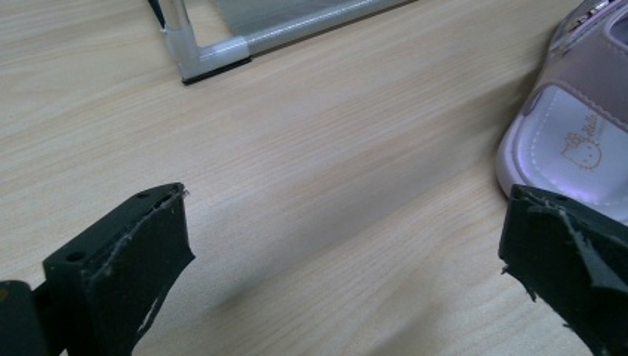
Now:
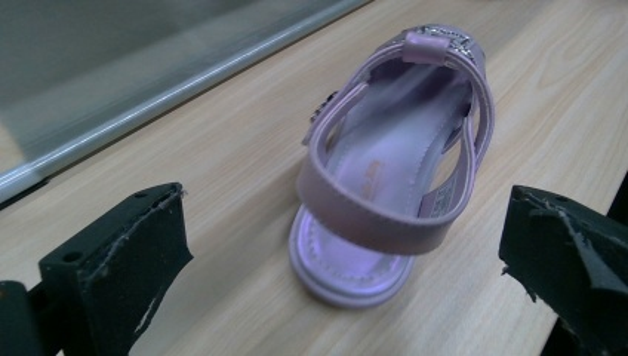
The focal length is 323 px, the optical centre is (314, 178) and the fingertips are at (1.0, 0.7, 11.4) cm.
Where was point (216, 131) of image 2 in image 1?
[407, 45]
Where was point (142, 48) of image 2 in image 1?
out of view
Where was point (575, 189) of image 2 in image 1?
out of view
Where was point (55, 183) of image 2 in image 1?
[257, 62]
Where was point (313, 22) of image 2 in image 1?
out of view
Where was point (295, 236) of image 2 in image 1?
[513, 149]
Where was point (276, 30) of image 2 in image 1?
out of view
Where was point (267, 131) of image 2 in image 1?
[458, 55]
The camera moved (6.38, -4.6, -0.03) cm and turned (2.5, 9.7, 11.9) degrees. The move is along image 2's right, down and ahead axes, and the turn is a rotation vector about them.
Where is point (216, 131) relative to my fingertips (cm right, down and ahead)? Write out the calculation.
In image 1: (407, 45)
Lens distortion: small
Without the rotation = (407, 45) rotated by (-2.5, -9.7, -11.9) degrees = (323, 54)
Disparity in x = 323 - 216 = 107 px
Pixels from centre = 323 - 314 = 9 px
Depth = (focal length * move right - pixels from centre * move ahead) / disparity = (323 * 6.38 - 9 * (-0.03)) / 107 = (2060.74 - (-0.27)) / 107 = 2061.01 / 107 = 19.3 cm
Right of the camera = (x - centre x) * depth / focal length = (216 - 314) * 19.3 / 323 = -5.9 cm
Down from the camera = (y - centre y) * depth / focal length = (131 - 178) * 19.3 / 323 = -2.8 cm
Offset = (right, down, depth) - fingertips = (-5.9, -2.8, 19.3) - (1.0, 0.7, 11.4) = (-6.9, -3.5, 7.9) cm
Would the fingertips close on that exact spot? no
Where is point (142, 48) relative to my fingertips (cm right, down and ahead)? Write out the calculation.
In image 1: out of view, so can't triangulate
Depth by eye ≈ 22.3 cm
Right of the camera ≈ -12.0 cm
Down from the camera ≈ -9.1 cm
Offset = (right, down, depth) - fingertips = (-12.0, -9.1, 22.3) - (1.0, 0.7, 11.4) = (-13.0, -9.8, 10.9) cm
Would the fingertips close on that exact spot? no
